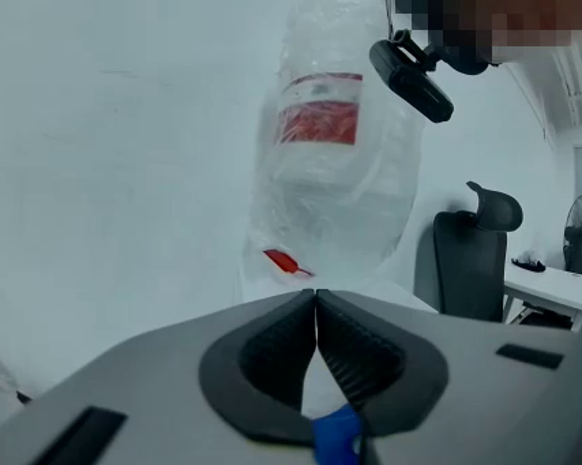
[request] Depth check: is the spot at [282, 201] in front of the spot at [177, 247] from the camera's point of view? True or false?
[reply] True.
[request] i need the depth for the spot at [168, 19]
I need it in centimetres.
[reply] 27.0 cm.
[request] Find the depth of the spot at [244, 70]. I need it in centimetres.
[reply] 34.1 cm.
[request] Can you measure the spot at [269, 333] to the spot at [282, 201] (centimetres)?
[reply] 19.1 cm.
[request] I want to know how far the spot at [269, 333] is from the camera. I need it in centimetres.
[reply] 7.9 cm.
[request] Along the viewing direction, how far away is the spot at [360, 344] (centimetres)?
[reply] 7.8 cm.
